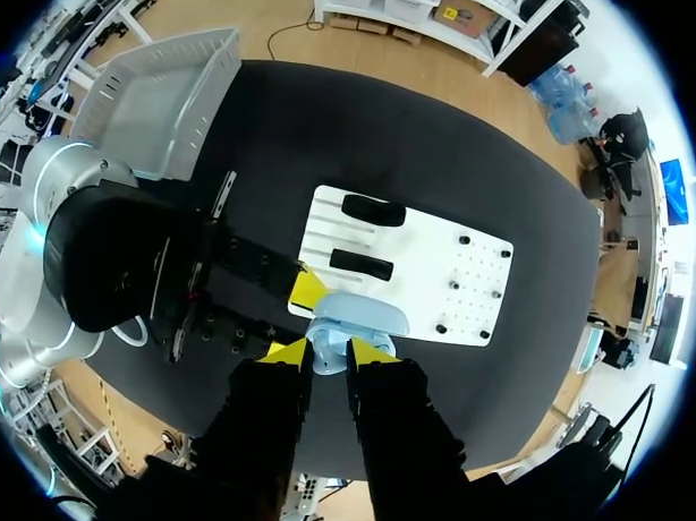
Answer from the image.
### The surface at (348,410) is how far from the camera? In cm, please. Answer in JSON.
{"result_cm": 30.2}

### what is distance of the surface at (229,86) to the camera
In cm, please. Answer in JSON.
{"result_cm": 25.8}

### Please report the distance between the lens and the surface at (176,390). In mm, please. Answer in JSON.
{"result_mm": 279}

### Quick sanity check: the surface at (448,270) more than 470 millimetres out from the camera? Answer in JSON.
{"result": false}

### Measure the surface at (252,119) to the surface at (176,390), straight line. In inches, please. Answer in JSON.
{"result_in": 17.3}

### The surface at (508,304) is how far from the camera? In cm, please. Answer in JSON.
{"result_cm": 31.3}

